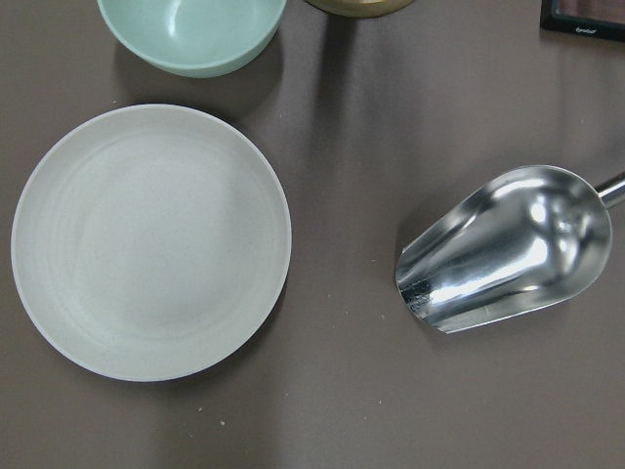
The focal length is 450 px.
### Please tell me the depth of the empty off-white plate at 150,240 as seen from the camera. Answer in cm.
34.6 cm

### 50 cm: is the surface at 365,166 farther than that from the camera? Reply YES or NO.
NO

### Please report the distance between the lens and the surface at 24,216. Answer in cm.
32.5 cm

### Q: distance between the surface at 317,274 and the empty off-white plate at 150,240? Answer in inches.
5.1 in

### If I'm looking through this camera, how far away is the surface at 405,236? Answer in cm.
35.2 cm

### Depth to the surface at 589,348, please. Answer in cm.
34.5 cm

